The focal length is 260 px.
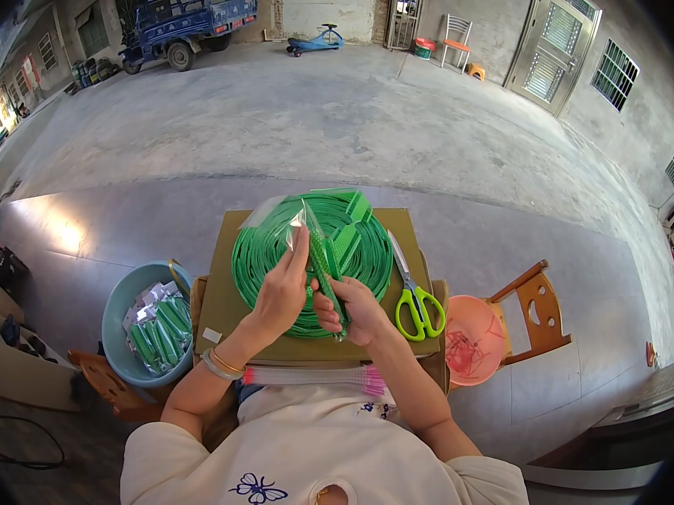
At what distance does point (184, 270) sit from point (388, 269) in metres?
0.523

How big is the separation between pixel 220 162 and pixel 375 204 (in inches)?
37.49

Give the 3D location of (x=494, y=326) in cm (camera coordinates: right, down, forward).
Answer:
(45.1, 21.0, 61.6)

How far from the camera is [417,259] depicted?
0.530 meters

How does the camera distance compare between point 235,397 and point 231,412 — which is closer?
point 231,412

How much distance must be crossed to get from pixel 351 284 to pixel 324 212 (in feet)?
0.794

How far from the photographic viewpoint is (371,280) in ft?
1.457

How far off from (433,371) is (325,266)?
335 millimetres

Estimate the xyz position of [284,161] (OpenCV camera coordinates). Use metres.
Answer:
(-0.301, -0.527, 1.409)

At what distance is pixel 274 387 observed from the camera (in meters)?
0.387

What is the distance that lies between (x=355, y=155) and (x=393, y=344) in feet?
4.458

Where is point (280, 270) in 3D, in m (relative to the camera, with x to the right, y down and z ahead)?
(-0.065, 0.021, 0.296)

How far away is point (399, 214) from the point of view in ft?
1.966

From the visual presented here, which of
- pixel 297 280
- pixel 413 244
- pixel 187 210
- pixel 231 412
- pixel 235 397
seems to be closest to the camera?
pixel 297 280

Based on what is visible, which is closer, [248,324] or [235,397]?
[248,324]

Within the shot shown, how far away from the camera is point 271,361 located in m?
0.408

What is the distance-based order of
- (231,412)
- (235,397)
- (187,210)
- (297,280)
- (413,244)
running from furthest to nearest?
1. (187,210)
2. (413,244)
3. (235,397)
4. (231,412)
5. (297,280)

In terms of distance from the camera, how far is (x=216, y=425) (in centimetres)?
32.3

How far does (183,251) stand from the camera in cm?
101.5

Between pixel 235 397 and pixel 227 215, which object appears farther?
pixel 227 215

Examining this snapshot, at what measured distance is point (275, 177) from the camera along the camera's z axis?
1.306 meters

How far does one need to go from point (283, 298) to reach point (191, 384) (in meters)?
0.173

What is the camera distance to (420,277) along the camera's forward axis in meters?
0.505
